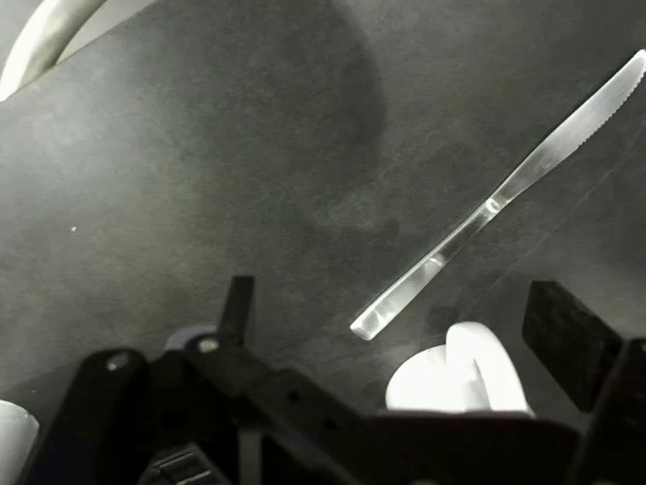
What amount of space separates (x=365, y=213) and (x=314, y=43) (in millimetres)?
96

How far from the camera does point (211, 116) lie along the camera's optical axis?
0.254 meters

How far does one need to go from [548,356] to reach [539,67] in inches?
6.68

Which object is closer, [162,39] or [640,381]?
[640,381]

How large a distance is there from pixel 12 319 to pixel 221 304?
12.8cm

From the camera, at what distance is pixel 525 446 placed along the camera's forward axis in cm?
8.8

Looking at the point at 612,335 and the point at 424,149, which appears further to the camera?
the point at 424,149

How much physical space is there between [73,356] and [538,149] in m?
0.309

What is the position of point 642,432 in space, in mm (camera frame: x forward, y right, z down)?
(84, 53, 32)

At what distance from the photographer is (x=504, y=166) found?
11.02 inches

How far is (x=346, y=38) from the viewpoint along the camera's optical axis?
0.799 feet

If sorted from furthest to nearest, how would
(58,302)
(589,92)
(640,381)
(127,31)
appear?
(58,302)
(589,92)
(127,31)
(640,381)

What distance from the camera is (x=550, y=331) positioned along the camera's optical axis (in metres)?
0.148

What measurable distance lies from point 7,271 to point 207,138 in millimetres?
144

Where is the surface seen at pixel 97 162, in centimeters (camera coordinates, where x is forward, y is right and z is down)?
(25.9, -12.1, -4.3)

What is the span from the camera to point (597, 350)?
0.127 meters

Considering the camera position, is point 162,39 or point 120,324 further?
point 120,324

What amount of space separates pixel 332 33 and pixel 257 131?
0.200ft

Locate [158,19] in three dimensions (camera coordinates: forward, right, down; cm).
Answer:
(23.2, -7.8, -10.6)

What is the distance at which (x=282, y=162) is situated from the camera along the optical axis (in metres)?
0.268

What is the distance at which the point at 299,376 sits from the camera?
0.096 metres

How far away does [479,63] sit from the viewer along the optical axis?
25.4 cm

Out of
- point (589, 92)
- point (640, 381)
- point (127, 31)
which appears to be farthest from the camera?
point (589, 92)
